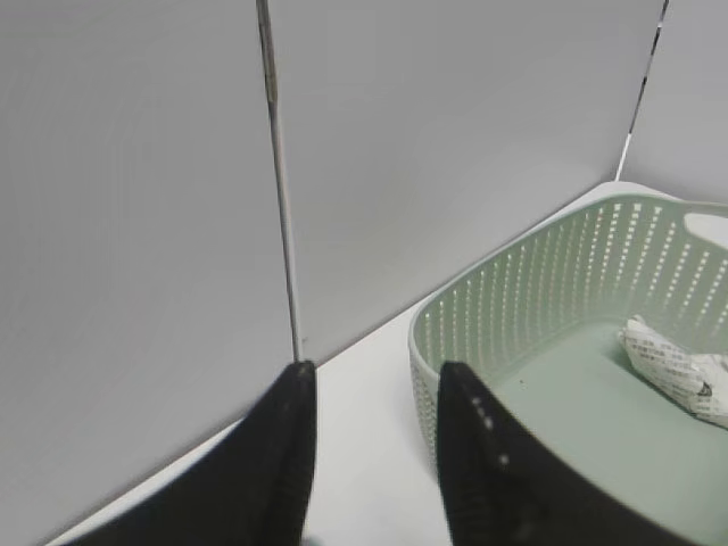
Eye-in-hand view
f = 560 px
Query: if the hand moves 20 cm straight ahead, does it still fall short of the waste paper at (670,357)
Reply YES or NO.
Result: YES
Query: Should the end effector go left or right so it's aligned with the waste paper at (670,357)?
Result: right
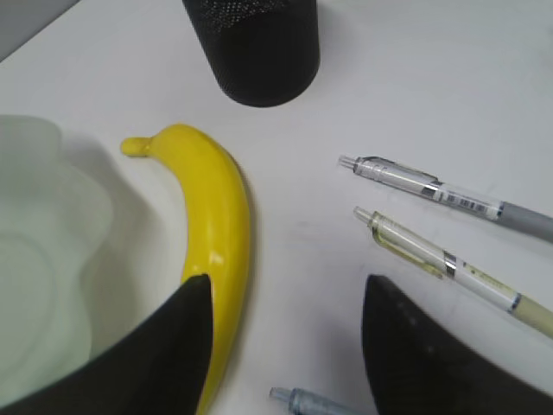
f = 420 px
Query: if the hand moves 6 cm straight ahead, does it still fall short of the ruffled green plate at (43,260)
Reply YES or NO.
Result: YES
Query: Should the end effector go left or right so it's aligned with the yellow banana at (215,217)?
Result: left
